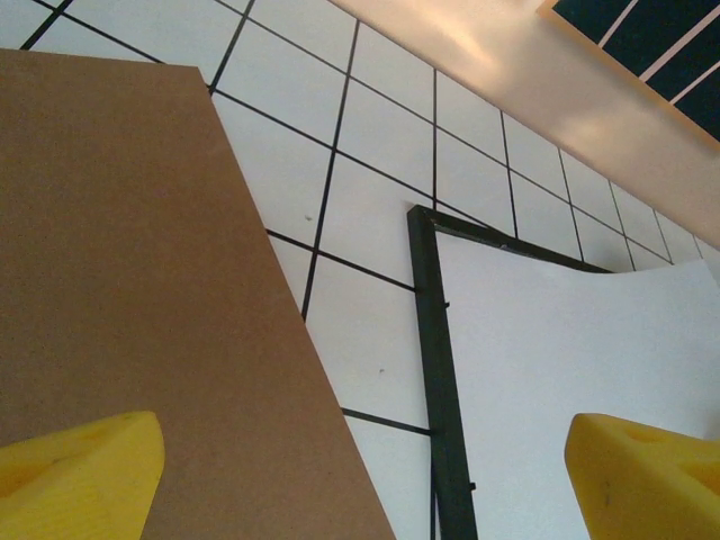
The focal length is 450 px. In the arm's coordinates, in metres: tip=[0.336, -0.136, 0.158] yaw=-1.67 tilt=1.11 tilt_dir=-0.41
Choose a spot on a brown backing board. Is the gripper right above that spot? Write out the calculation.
Brown backing board: at (146, 298)
Where the gripper would land: (194, 494)
Gap right in the picture: about -0.042 m
Gap up in the picture: about 0.089 m
Picture right, in the arm's axes = (cos(yaw), sin(yaw)) = (cos(-1.67), sin(-1.67)) = (-0.099, -0.995)
Picture up, in the arm's axes = (-sin(yaw), cos(yaw)) = (0.995, -0.099)
Move = gap right * picture right + gap up * picture up = -0.042 * (-0.099, -0.995) + 0.089 * (0.995, -0.099) = (0.093, 0.033) m
Target = tip + move = (0.336, -0.136) + (0.093, 0.033) = (0.429, -0.103) m
Length of the move = sqrt(0.093^2 + 0.033^2) = 0.099 m
Lined up (within 0.02 m)? 0.099 >= 0.02, so no
